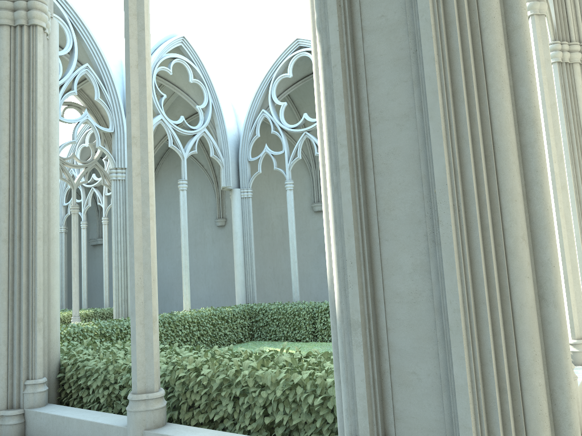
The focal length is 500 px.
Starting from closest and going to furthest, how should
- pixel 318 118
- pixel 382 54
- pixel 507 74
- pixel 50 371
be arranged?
1. pixel 507 74
2. pixel 382 54
3. pixel 318 118
4. pixel 50 371

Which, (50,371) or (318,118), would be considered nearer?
(318,118)

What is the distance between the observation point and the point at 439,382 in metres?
1.95

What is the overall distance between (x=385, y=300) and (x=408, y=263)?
187 millimetres

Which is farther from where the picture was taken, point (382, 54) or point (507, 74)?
point (382, 54)

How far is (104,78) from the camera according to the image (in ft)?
35.2

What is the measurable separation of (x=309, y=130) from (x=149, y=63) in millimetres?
9452

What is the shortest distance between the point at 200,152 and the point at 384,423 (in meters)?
18.7

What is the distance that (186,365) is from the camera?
12.9 feet

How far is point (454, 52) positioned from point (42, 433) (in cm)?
387

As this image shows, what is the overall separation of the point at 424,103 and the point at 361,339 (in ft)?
3.24

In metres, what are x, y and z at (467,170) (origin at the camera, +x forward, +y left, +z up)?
(1.94, -0.68, 0.18)

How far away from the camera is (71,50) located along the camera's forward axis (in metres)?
10.3

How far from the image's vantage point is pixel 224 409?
3.31m

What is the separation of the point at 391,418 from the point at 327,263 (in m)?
0.79

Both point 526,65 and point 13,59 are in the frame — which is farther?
point 13,59

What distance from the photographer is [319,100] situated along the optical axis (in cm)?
261

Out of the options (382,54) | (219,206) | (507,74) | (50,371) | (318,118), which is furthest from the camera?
(219,206)

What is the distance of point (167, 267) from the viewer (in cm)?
2178

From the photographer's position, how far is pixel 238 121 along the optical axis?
14987 millimetres

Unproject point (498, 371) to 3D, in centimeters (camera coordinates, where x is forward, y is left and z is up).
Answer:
(187, -77, -57)

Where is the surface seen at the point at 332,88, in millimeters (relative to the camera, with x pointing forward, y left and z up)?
(2275, -186, 586)

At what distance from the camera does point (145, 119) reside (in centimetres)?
348
